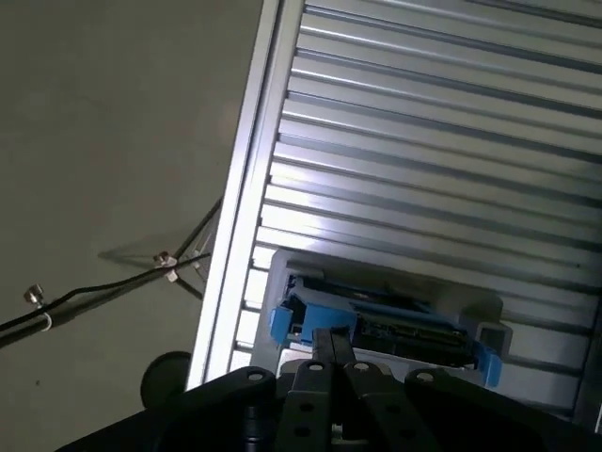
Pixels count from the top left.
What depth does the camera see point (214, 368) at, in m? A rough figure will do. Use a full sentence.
From the viewpoint of this photo, point (214, 368) is 0.35 m away.
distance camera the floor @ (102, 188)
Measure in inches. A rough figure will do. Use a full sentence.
The camera sees the floor @ (102, 188) at a depth of 45 in.
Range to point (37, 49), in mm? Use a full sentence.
Measured from the camera, point (37, 49) is 1139 mm away.
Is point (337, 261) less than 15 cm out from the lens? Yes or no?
No.
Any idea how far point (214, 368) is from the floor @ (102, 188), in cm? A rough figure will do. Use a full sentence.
Measured in 3D, the distance from point (214, 368) to the floor @ (102, 188) is 100 cm.
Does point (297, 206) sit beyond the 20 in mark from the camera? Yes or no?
No.
